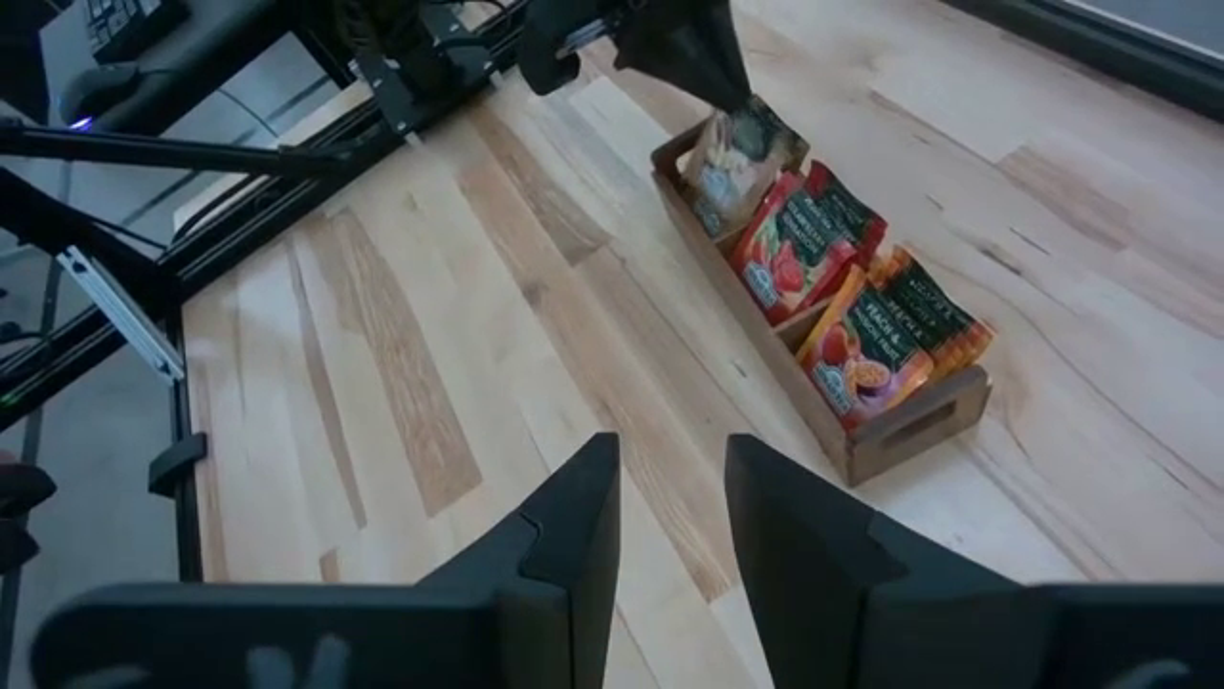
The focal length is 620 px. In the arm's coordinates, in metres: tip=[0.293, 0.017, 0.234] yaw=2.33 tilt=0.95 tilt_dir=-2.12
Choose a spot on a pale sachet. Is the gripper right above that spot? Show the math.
Pale sachet: pixel (733, 154)
Where the gripper would land: (804, 629)
Gap right in the picture ≈ 0.002 m
Gap up in the picture ≈ 0.271 m
Picture right, in the arm's axes = (cos(yaw), sin(yaw)) = (cos(2.33), sin(2.33)) = (-0.688, 0.725)
Picture up, in the arm's axes = (-sin(yaw), cos(yaw)) = (-0.725, -0.688)
Move = gap right × picture right + gap up × picture up = 0.002 × (-0.688, 0.725) + 0.271 × (-0.725, -0.688) = (-0.198, -0.185) m
Goal = tip + move = (0.293, 0.017) + (-0.198, -0.185) = (0.095, -0.168) m
Distance to move = √((-0.198)² + (-0.185)²) = 0.271 m
Lined up (within 0.02 m)? 0.271 ≥ 0.02, so no
